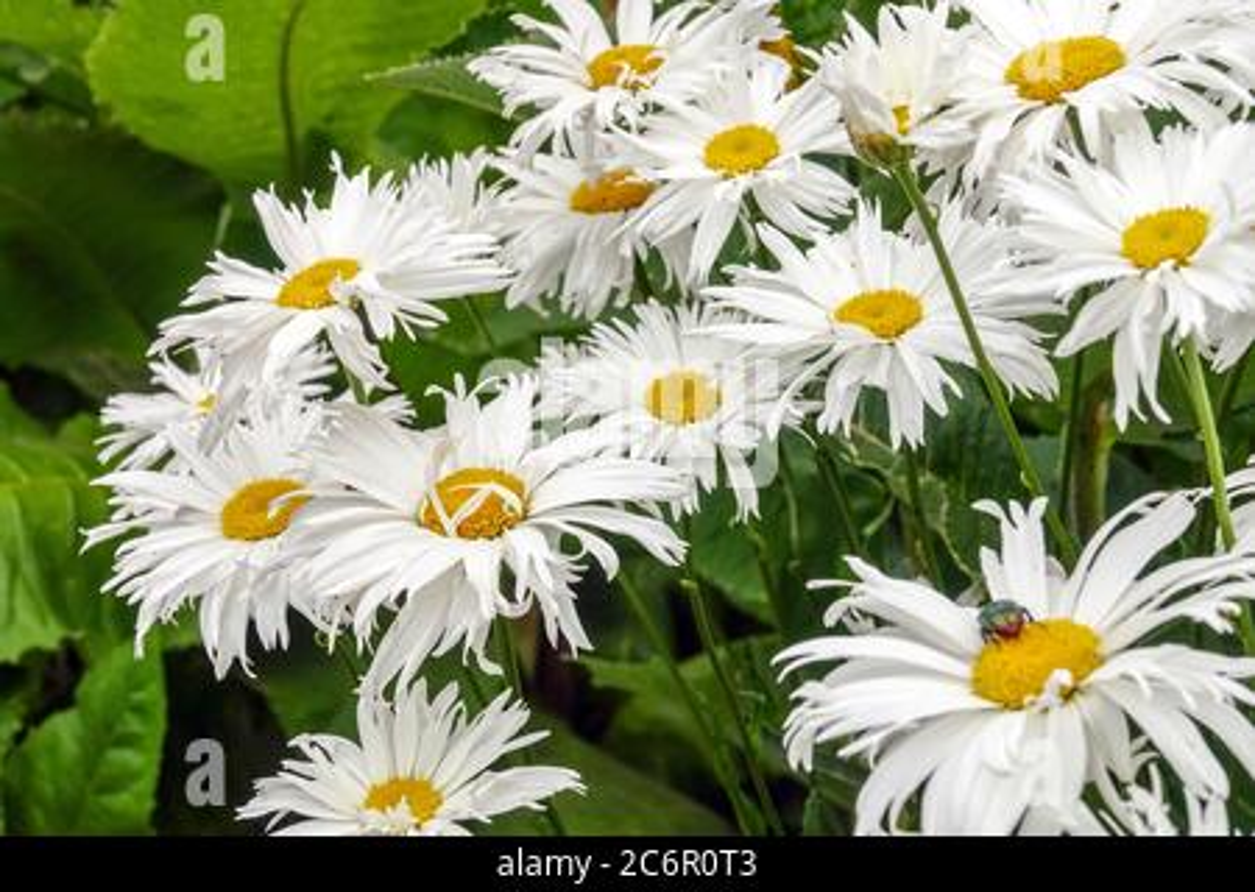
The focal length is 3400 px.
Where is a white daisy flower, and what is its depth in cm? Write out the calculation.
Location: (469, 525)
Edges: (302, 550), (684, 489)
Apparent size = √((684 − 302)² + (550 − 489)²) = 387 px
Physical size ≈ 8.4 cm
Depth = focal length × physical size / apparent size = 3400 × 8.4 / 387 = 73.8 cm
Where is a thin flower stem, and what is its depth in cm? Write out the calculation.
Location: (985, 360)
Edges: (902, 165), (1069, 564)
Apparent size = √((1069 − 902)² + (564 − 165)²) = 433 px
Physical size ≈ 9.4 cm
Depth = focal length × physical size / apparent size = 3400 × 9.4 / 433 = 73.8 cm
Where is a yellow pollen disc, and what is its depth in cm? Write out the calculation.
Location: (1036, 662)
Edges: (971, 684), (1097, 636)
Apparent size = √((1097 − 971)² + (684 − 636)²) = 135 px
Physical size ≈ 2.6 cm
Depth = focal length × physical size / apparent size = 3400 × 2.6 / 135 = 65.5 cm
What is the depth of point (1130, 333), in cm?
70.8
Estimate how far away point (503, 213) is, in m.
0.907
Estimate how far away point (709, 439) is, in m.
0.807
